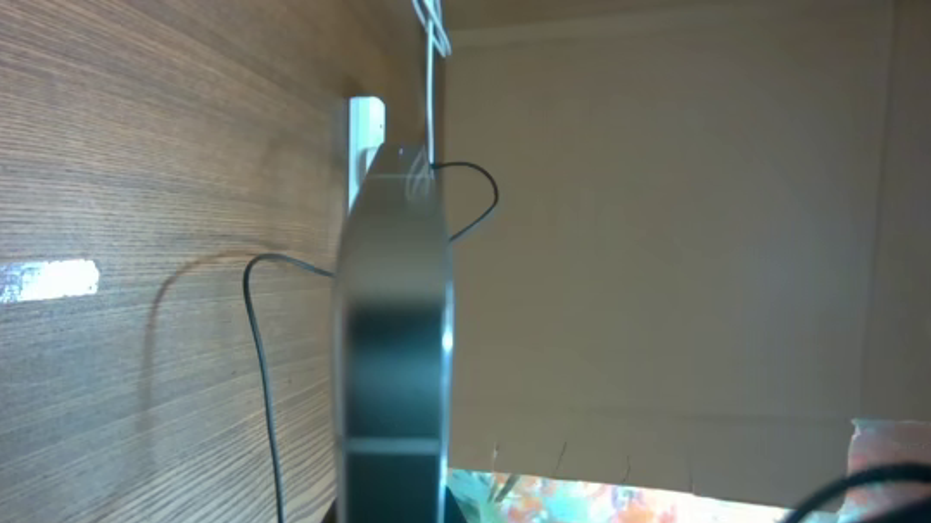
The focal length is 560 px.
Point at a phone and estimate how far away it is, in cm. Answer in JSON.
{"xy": [398, 347], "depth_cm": 5.4}
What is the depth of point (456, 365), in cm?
100.5
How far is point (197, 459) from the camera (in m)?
0.388
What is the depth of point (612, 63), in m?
0.879
